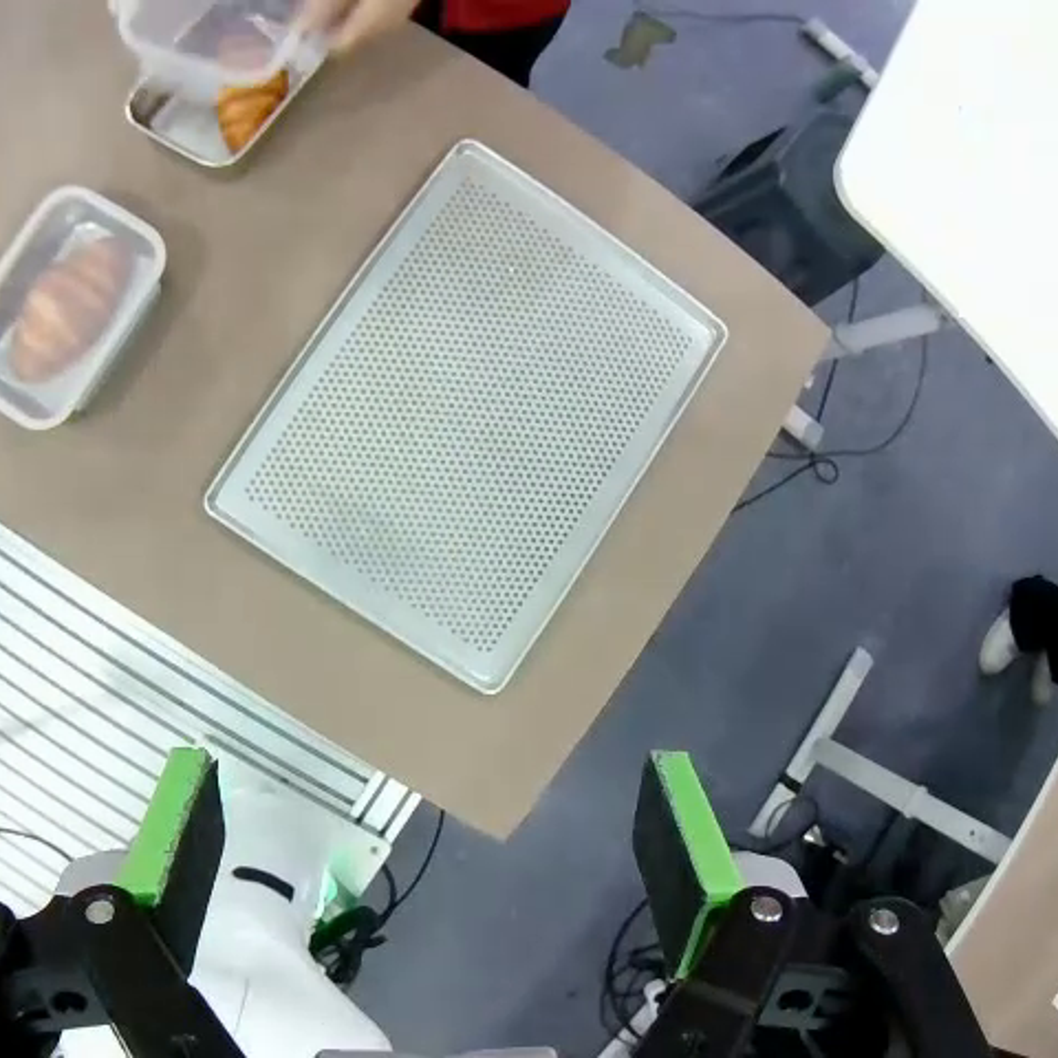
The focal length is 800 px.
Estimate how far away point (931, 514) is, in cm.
172.8
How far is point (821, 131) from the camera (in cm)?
119.2
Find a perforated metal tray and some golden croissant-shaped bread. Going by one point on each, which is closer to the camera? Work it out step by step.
Perforated metal tray: at (446, 452), depth ~ 68.5 cm
Golden croissant-shaped bread: at (69, 303), depth ~ 60.0 cm
Compare the depths: 60.0 < 68.5
Closer: golden croissant-shaped bread
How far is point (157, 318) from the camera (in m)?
0.650
